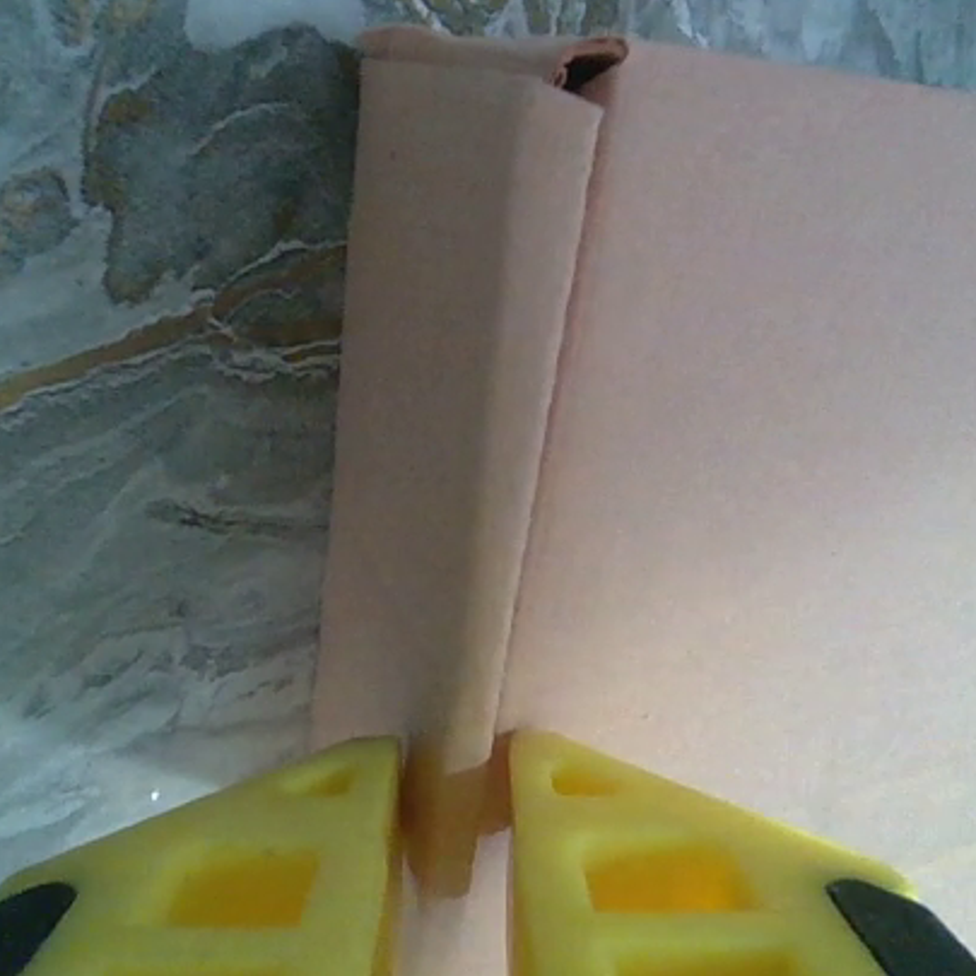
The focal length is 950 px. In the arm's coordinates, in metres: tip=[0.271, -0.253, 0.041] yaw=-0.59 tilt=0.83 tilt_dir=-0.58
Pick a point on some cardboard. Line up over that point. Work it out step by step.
Cardboard: at (762, 408)
Going straight down, the gripper lands at: (442, 788)
Offset right in the picture: about 0.031 m
Offset up in the picture: about 0.034 m
Picture right, in the arm's axes = (cos(yaw), sin(yaw)) = (cos(-0.59), sin(-0.59)) = (0.831, -0.556)
Picture up, in the arm's axes = (-sin(yaw), cos(yaw)) = (0.556, 0.831)
Move = offset right * picture right + offset up * picture up = 0.031 * (0.831, -0.556) + 0.034 * (0.556, 0.831) = (0.045, 0.011) m
Target = tip + move = (0.271, -0.253) + (0.045, 0.011) = (0.316, -0.242) m
Distance to move = sqrt(0.045^2 + 0.011^2) = 0.046 m
Lined up before the move (within 0.02 m)? 0.046 >= 0.02, so no
